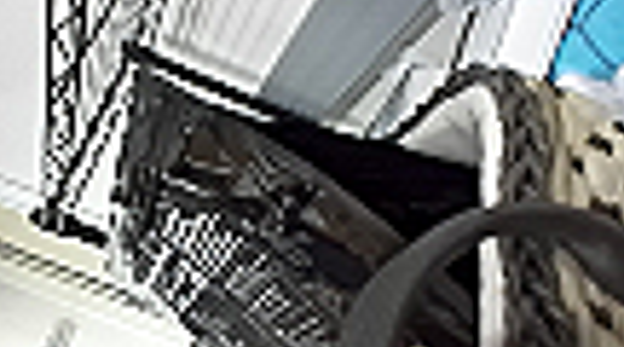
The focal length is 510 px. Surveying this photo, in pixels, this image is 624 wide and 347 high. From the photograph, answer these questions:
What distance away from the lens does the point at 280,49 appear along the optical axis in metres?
0.810

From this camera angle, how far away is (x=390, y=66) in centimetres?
73.9

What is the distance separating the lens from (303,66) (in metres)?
0.780

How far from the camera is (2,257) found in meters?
2.228

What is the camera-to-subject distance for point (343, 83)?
2.605ft

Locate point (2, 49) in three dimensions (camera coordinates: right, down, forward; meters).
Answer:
(-0.603, -0.243, 0.919)

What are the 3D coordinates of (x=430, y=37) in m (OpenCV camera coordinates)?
(0.159, -0.186, 0.713)

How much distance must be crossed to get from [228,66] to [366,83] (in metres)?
0.248

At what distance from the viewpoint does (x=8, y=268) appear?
222.2cm

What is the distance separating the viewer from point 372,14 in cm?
66.3

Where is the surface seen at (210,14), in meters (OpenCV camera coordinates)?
(-0.158, -0.248, 0.773)

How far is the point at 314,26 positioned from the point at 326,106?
0.180m

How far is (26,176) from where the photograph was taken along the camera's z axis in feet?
4.384

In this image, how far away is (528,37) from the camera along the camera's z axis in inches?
15.95
